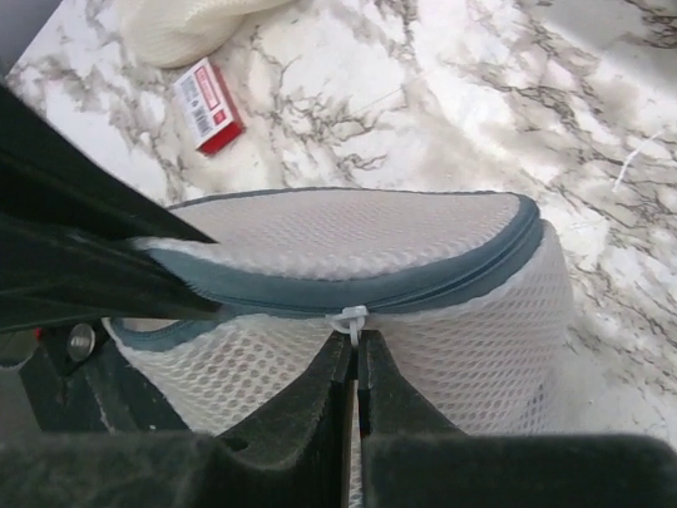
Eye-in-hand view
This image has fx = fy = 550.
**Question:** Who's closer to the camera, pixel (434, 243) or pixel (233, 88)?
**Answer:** Pixel (434, 243)

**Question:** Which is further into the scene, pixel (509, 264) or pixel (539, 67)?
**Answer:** Pixel (539, 67)

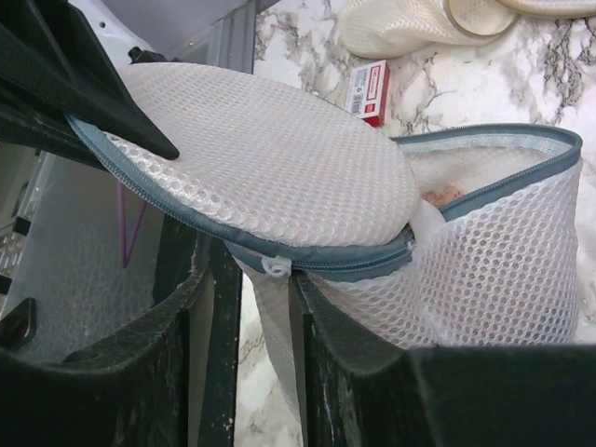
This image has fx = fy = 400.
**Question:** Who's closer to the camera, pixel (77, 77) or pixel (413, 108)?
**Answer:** Pixel (77, 77)

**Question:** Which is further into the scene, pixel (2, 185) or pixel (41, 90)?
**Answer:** Pixel (2, 185)

